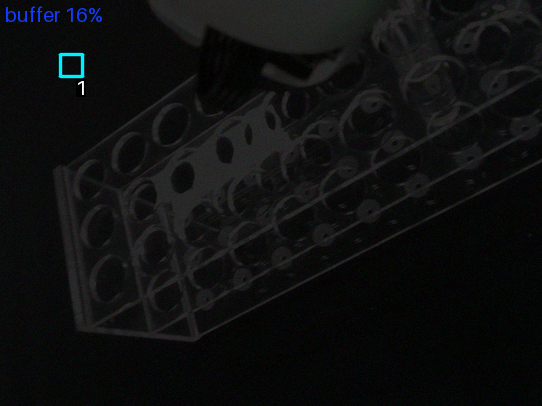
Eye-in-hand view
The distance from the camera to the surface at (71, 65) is 0.370 metres.
